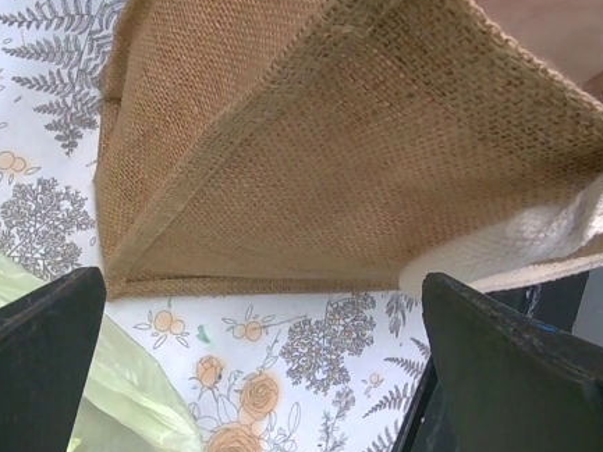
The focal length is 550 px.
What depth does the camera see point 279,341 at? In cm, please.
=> about 36.9 cm
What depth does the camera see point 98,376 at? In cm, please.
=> about 23.7 cm
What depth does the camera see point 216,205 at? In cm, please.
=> about 21.4 cm
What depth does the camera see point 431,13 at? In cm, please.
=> about 11.0 cm
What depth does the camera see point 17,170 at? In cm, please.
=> about 30.3 cm
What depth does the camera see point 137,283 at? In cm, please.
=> about 31.2 cm
